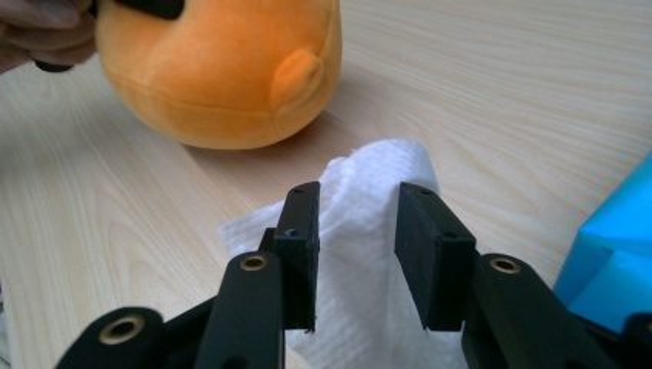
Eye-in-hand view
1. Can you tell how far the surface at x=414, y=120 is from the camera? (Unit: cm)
22.7cm
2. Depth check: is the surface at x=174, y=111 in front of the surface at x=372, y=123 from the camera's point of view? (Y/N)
Y
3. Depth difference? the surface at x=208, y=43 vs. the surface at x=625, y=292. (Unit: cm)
7.6cm
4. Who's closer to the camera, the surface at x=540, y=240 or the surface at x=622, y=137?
the surface at x=540, y=240
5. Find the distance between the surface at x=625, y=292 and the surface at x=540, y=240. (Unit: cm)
6.9cm
